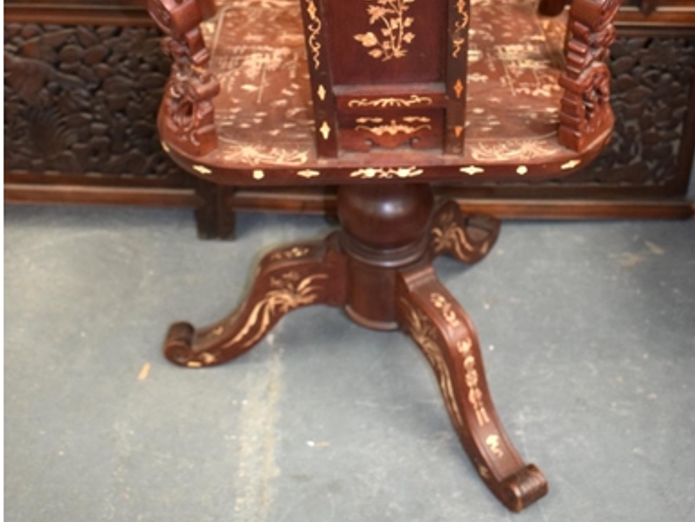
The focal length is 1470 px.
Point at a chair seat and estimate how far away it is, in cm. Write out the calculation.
Position in the image: (288, 117)
Edges: (159, 121), (605, 132)
Apparent size = √((605 − 159)² + (132 − 121)²) = 446 px
Physical size ≈ 49.7 cm
Depth = focal length × physical size ÷ apparent size = 1470 × 49.7 ÷ 446 = 163.8 cm
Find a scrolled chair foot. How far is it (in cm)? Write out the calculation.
Position in the image: (465, 387)
Edges: (411, 270), (523, 508)
Apparent size = √((523 − 411)² + (508 − 270)²) = 263 px
Physical size ≈ 31.3 cm
Depth = focal length × physical size ÷ apparent size = 1470 × 31.3 ÷ 263 = 174.9 cm
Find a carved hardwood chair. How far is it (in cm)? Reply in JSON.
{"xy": [377, 18], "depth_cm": 145.4}
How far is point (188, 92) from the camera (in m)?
1.529
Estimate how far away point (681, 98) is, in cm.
213.1
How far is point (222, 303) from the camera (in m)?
2.019
